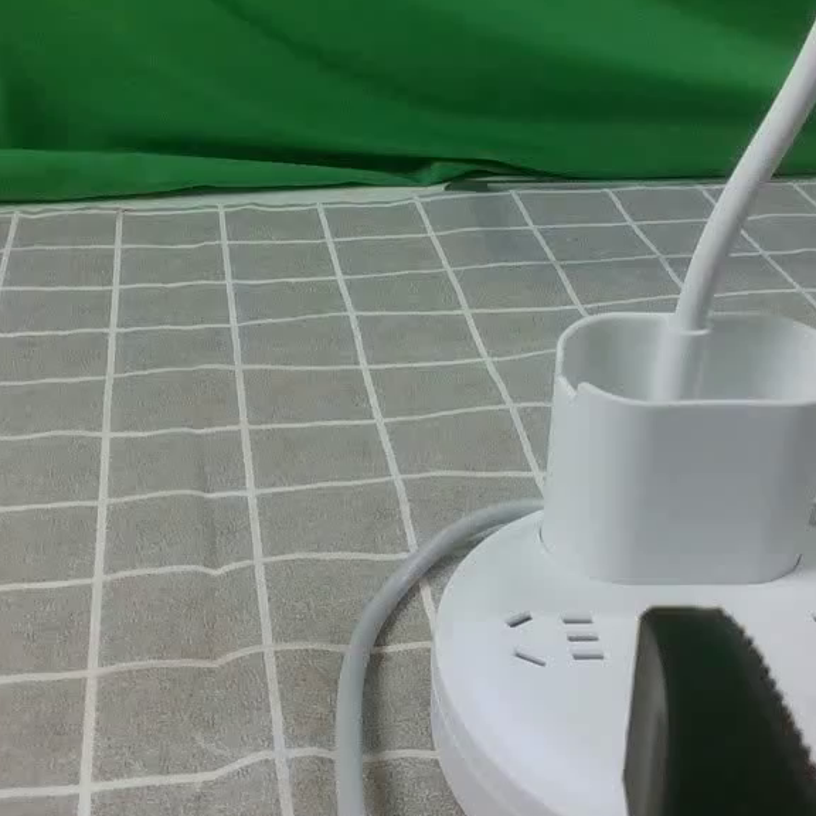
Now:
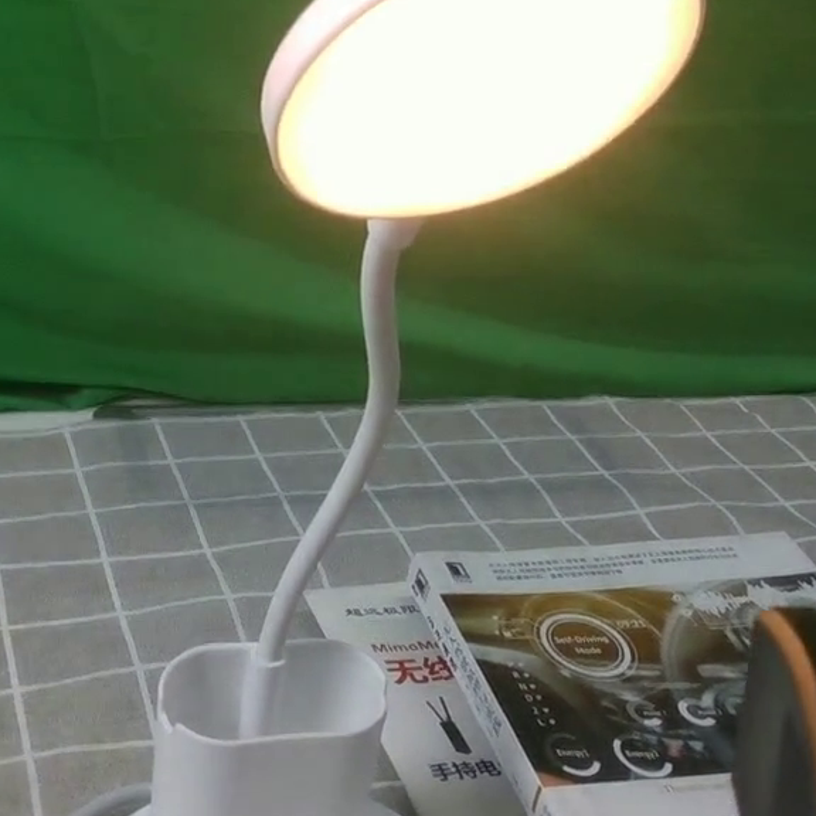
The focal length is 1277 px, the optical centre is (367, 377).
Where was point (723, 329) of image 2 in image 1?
out of view
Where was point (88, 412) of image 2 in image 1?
[439, 187]
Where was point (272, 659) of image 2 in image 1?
[693, 328]
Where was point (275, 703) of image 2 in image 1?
[695, 383]
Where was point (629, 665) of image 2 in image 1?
out of view
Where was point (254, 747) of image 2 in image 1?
[675, 410]
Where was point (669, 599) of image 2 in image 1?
out of view
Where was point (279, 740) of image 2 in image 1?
[706, 404]
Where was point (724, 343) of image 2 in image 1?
out of view
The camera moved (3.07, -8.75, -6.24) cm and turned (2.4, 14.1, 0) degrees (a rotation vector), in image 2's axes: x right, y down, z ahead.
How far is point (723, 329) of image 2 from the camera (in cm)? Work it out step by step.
Same point in image 1: out of view, so can't triangulate
Estimated depth ≈ 81.1 cm
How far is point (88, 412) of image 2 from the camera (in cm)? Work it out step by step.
Same point in image 1: (439, 187)
Lens distortion: small
Corrected for the turn = (439, 187) rotated by (-2.4, -14.1, 0) degrees = (122, 239)
Shift in y = 239 − 412 = -173 px
Pixels from centre = 239 − 377 = -138 px
Depth = (focal length × move down − pixels from centre × move ahead) / shift = (1277 × (-8.75) − (-138) × (-6.24)) / (-173) = (-11173.75 − 861.12) / (-173) = -12034.87 / (-173) = 69.6 cm
